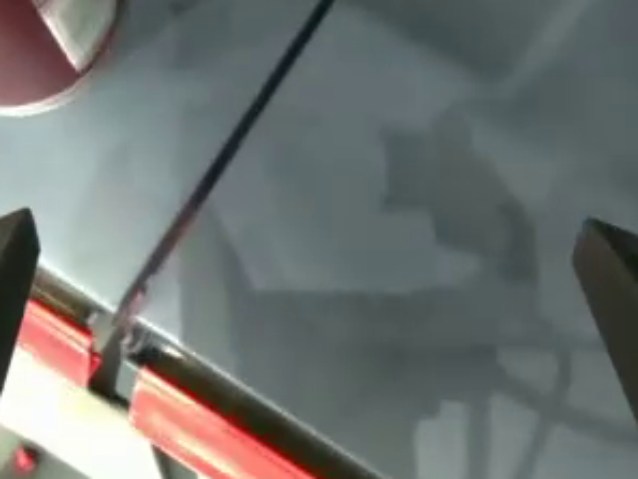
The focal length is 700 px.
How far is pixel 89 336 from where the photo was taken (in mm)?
211

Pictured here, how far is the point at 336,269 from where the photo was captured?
219mm

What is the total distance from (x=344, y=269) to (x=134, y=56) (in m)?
0.096

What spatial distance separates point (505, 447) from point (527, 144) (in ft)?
0.310

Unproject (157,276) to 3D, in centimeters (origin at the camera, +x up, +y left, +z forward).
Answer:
(-1.1, 5.0, 21.5)

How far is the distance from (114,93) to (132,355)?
0.084m

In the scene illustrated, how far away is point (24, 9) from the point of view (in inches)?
6.61

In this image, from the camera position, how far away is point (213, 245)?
0.714 feet

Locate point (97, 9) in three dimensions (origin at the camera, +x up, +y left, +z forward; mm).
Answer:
(67, 65, 202)

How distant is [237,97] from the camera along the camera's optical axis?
22.6 cm

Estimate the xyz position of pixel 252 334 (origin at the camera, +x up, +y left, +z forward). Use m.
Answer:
(-0.029, 0.021, 0.214)

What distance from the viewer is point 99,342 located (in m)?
0.212

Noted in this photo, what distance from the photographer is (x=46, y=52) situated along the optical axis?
191mm

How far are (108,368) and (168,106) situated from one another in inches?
3.36

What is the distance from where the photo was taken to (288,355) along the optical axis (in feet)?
0.701

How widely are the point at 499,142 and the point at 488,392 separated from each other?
0.078 meters

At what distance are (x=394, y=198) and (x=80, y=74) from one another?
105mm

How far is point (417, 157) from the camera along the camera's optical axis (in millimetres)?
228
